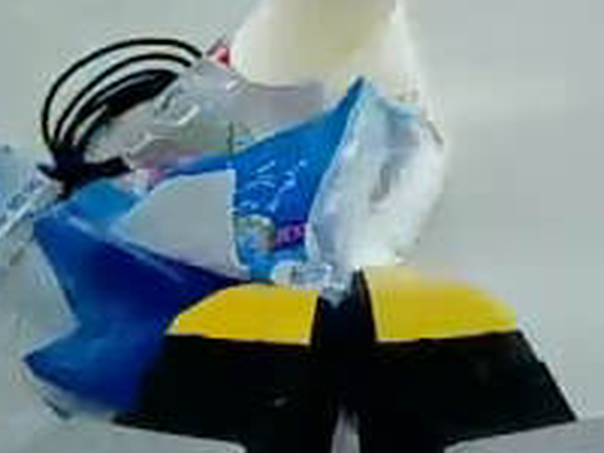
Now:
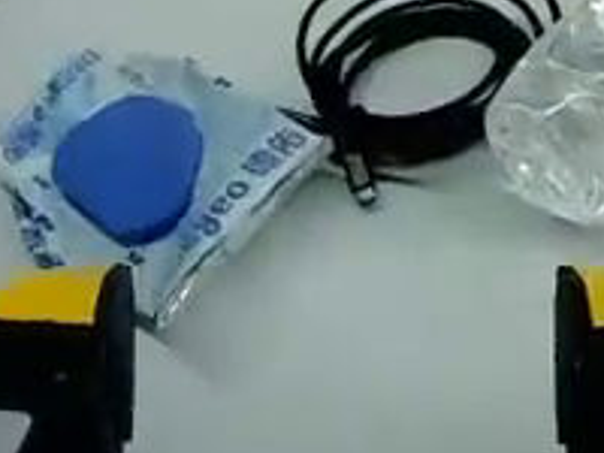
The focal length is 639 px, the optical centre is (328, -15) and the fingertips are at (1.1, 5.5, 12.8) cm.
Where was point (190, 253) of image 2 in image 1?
out of view
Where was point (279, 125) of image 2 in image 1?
[32, 175]
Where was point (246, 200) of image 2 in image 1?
[4, 227]
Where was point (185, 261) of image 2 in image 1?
out of view
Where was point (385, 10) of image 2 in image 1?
[105, 86]
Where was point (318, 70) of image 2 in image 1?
[61, 136]
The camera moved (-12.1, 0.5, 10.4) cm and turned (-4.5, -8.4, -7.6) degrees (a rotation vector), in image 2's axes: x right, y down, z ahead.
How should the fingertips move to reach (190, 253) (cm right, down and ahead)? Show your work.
Match in image 1: out of view, so can't triangulate
Depth ≈ 24.3 cm
Right of the camera ≈ -5.7 cm
Down from the camera ≈ 11.1 cm
From the fingertips = (right, down, depth) - fingertips = (-5.7, 11.1, 24.3) - (1.1, 5.5, 12.8) = (-6.8, 5.6, 11.5) cm
Between the fingers? no
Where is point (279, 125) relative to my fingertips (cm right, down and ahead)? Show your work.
Match in image 1: (32, 175)
Lens distortion: too large to triangulate
Depth ≈ 28.9 cm
Right of the camera = (x - centre x) · depth / focal length = (279 - 328) · 28.9 / 639 = -2.2 cm
Down from the camera = (y - centre y) · depth / focal length = (125 - (-15)) · 28.9 / 639 = 6.3 cm
From the fingertips = (right, down, depth) - fingertips = (-2.2, 6.3, 28.9) - (1.1, 5.5, 12.8) = (-3.3, 0.8, 16.1) cm
Between the fingers? no
